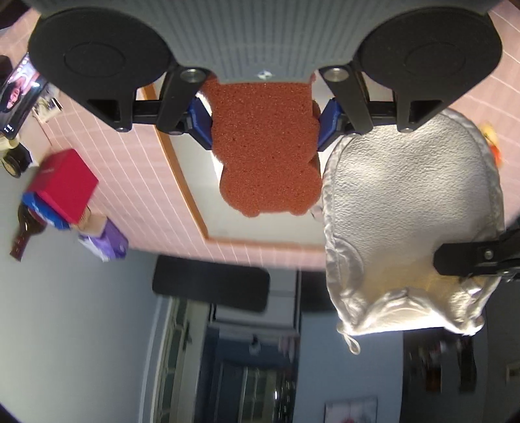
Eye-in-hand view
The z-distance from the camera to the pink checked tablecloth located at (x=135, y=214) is 21.9 in.
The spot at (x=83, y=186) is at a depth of 16.1 in.
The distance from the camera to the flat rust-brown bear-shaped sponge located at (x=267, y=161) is 5.7 in.
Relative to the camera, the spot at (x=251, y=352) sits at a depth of 79.8 in.
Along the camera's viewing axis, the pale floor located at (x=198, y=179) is 12.7 in out.
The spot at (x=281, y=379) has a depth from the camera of 72.5 in.
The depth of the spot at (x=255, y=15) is 1.6 in.
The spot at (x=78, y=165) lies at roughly 15.6 in from the camera.
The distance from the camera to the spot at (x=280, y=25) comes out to 1.7 in.
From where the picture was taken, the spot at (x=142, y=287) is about 36.9 in away.
